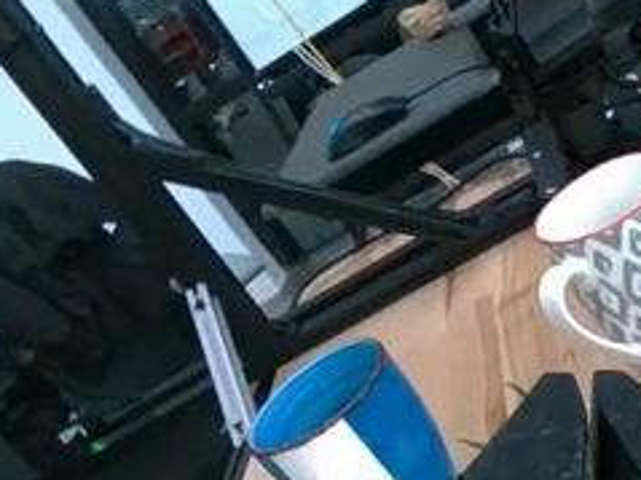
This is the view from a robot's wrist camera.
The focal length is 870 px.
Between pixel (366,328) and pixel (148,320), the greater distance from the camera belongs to pixel (148,320).
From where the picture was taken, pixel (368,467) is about 44.5 centimetres away.
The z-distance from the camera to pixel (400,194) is 110.7 centimetres.
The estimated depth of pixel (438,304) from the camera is 75.8 centimetres.
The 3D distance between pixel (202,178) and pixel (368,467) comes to 42.8 centimetres.
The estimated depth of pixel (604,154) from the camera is 73.2 centimetres.
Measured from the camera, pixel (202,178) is 81.8 centimetres away.
